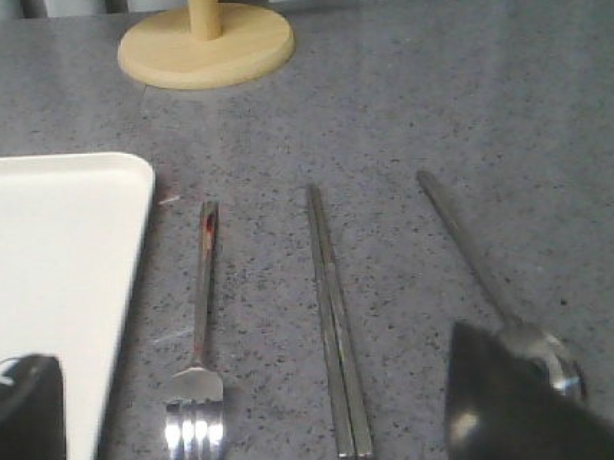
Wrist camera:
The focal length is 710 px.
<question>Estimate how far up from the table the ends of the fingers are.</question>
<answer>~15 cm</answer>
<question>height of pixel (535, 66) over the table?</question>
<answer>~0 cm</answer>
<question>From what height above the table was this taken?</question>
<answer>~25 cm</answer>
